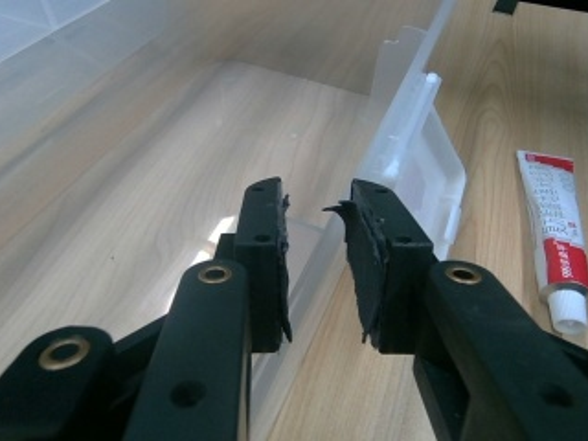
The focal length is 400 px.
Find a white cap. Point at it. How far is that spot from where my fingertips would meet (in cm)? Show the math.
Where the fingertips would meet: at (324, 227), depth ≈ 11.2 cm
White cap: at (565, 300), depth ≈ 18.8 cm
Ahead = object depth - fingertip depth = 18.8 - 11.2 = 7.6 cm
Right of the fingertips ≈ 12.2 cm
Down from the fingertips ≈ 3.6 cm
Total distance = √(ahead² + right² + down²) = √(7.6² + 12.2² + 3.6²) = 14.8 cm
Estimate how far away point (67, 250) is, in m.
0.22
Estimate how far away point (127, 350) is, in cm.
6.8
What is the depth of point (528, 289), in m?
0.21
